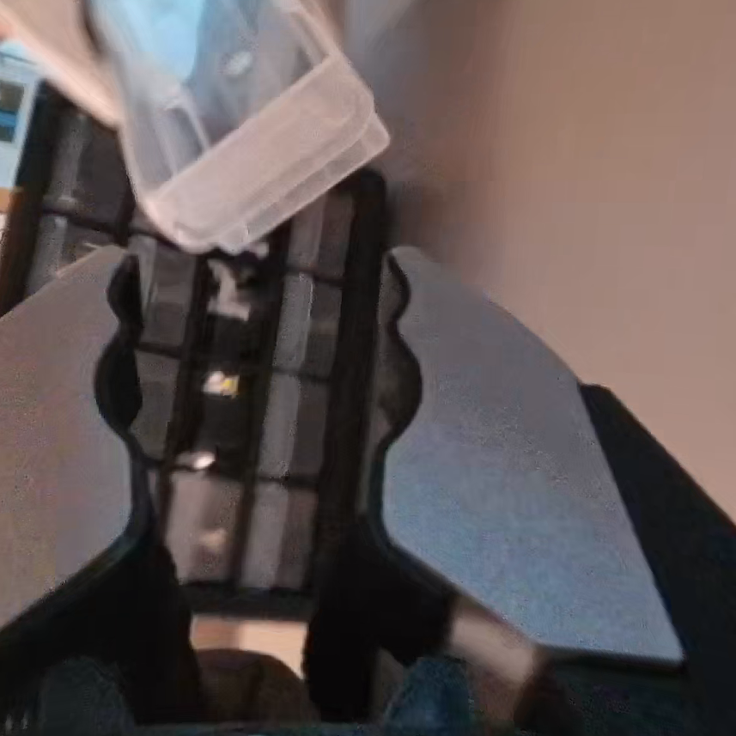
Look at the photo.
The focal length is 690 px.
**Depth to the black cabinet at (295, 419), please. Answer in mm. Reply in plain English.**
That's 390 mm.

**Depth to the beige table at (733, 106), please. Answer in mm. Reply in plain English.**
That's 237 mm.

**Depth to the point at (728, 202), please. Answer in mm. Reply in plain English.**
That's 235 mm.

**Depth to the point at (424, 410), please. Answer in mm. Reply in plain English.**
That's 91 mm.

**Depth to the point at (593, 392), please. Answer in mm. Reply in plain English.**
That's 97 mm.

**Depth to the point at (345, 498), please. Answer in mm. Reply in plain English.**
That's 396 mm.

